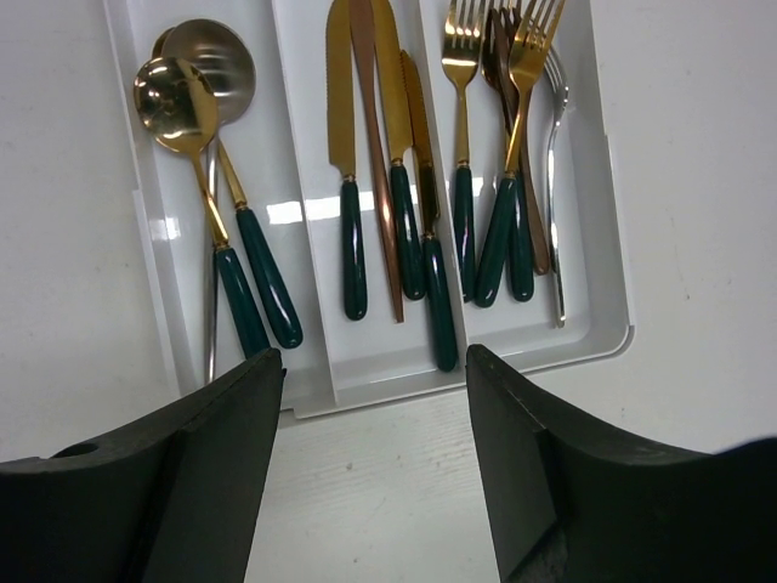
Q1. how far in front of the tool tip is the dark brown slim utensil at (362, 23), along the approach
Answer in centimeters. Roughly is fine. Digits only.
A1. 22

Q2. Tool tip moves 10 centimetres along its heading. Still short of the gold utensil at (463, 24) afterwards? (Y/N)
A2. Y.

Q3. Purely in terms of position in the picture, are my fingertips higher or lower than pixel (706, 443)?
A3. Higher.

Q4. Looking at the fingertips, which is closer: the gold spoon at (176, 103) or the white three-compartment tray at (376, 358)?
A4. white three-compartment tray

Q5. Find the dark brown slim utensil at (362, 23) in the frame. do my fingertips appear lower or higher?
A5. Lower.

